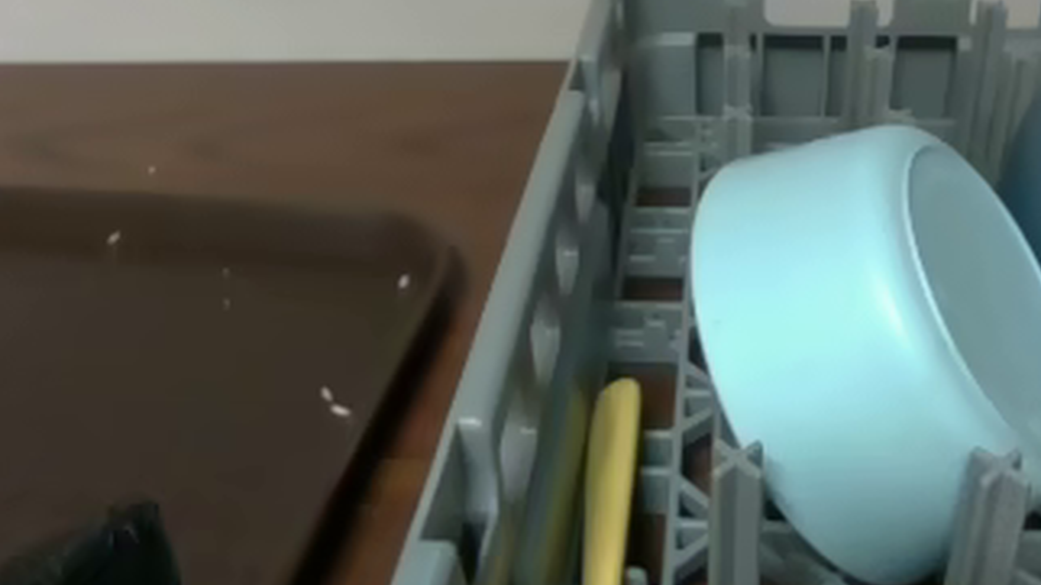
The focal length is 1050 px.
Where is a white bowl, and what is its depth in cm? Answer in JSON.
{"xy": [880, 324], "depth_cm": 22.2}
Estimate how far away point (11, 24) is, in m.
0.61
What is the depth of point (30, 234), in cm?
45.5
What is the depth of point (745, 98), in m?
0.49
